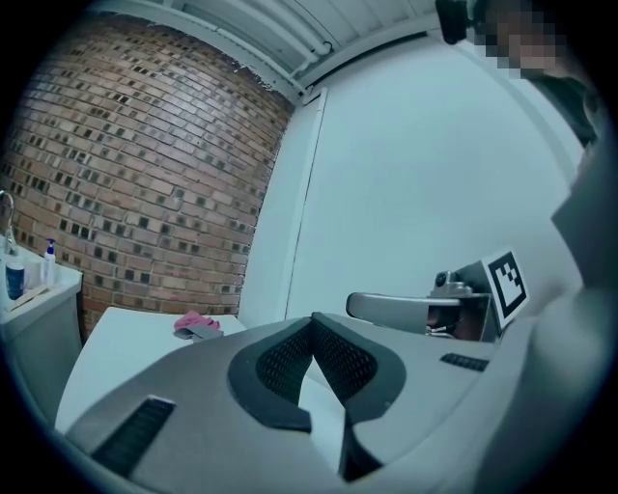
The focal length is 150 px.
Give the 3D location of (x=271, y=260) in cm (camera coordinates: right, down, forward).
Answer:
(-17.8, 6.5, 65.4)

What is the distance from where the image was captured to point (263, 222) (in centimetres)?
80.5

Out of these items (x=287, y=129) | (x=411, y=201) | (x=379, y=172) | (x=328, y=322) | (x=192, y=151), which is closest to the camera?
(x=328, y=322)

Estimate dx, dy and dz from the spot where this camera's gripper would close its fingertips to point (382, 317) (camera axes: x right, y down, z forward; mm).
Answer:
(58, 12, 8)

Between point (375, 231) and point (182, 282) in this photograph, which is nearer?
point (375, 231)

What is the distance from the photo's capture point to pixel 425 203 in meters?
0.315

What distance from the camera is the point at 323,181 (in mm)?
571

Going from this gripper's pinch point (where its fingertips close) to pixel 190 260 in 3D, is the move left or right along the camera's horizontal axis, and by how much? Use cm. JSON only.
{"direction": "left", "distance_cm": 59.2}

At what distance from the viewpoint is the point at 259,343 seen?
6.7 centimetres

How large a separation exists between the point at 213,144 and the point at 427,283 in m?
1.091

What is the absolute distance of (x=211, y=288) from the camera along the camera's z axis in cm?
66.9

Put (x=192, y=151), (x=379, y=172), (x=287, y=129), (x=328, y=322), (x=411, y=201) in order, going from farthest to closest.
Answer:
(x=287, y=129), (x=192, y=151), (x=379, y=172), (x=411, y=201), (x=328, y=322)

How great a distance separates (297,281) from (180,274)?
1.888 feet

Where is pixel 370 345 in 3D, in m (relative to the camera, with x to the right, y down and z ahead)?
(0.030, 0.051, 0.063)

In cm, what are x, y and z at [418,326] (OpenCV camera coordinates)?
(9.1, 6.7, 9.7)

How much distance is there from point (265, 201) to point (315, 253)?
1.820 feet

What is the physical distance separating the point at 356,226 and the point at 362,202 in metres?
0.083

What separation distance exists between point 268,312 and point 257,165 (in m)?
0.861

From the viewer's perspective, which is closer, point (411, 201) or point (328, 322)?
point (328, 322)

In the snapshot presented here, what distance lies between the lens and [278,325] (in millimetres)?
92

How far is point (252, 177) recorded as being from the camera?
81.9 cm

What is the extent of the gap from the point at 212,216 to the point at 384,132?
0.866 m

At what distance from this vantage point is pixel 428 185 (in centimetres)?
31.5

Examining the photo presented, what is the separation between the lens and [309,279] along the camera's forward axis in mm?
499

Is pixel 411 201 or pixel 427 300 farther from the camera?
pixel 411 201

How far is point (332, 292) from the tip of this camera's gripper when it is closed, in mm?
339

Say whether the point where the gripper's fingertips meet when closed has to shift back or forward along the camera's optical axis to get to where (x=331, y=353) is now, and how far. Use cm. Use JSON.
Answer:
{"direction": "back", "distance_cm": 2.9}
